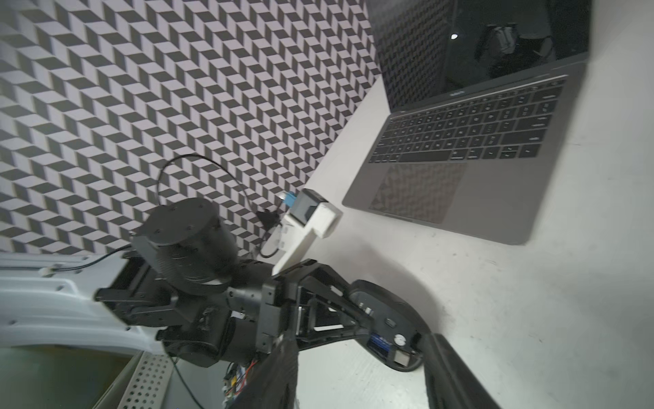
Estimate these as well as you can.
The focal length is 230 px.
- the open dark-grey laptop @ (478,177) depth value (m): 0.254
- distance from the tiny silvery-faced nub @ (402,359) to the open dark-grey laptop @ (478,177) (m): 0.193
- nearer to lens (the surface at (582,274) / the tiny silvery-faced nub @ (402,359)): surface at (582,274)
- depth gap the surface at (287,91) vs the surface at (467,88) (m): 0.228
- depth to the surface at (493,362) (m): 0.178
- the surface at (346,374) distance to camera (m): 0.257
